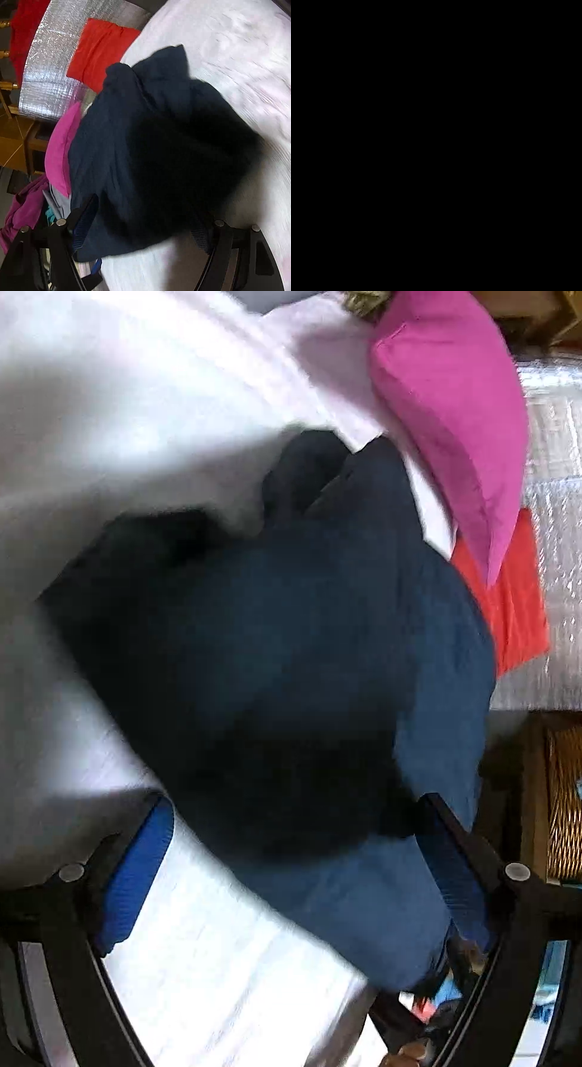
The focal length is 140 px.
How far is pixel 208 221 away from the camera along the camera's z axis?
0.218ft

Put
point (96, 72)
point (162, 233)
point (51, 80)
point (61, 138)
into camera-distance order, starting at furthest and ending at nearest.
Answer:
1. point (51, 80)
2. point (96, 72)
3. point (61, 138)
4. point (162, 233)

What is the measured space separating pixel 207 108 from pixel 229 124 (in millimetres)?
23

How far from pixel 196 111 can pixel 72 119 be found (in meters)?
0.47

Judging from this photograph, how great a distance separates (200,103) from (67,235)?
0.14 meters

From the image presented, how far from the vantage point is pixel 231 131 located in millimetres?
87

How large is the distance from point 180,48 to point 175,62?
3.0cm

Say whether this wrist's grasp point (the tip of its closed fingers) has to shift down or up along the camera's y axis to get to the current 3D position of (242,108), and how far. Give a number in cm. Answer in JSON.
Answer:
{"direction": "up", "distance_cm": 7.7}

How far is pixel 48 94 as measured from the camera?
70.5 centimetres

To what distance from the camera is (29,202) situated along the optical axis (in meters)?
0.55

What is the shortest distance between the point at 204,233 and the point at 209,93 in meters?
0.10

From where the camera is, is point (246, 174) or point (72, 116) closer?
point (246, 174)

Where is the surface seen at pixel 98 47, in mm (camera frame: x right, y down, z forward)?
(-215, -486, 519)

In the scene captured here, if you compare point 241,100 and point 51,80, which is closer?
point 241,100

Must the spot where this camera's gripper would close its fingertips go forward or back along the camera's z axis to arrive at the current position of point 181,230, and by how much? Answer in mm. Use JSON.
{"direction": "back", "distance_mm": 29}

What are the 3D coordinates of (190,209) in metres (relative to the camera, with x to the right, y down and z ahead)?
(0.031, 0.043, 0.083)

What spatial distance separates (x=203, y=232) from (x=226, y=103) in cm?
9.3

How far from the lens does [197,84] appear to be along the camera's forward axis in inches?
4.40

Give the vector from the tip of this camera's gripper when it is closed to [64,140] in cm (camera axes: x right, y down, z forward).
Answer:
(-29.4, -7.1, 32.8)

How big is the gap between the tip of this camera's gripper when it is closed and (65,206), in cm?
66.6

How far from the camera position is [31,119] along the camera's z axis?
806 millimetres

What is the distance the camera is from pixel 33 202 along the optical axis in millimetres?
557

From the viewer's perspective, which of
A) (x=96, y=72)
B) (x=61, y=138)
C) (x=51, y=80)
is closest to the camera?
(x=61, y=138)

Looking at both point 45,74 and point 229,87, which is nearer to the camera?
point 229,87

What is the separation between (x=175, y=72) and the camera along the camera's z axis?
0.14 meters

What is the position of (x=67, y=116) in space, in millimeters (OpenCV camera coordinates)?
(-297, -117, 459)

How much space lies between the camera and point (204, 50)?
0.12 meters
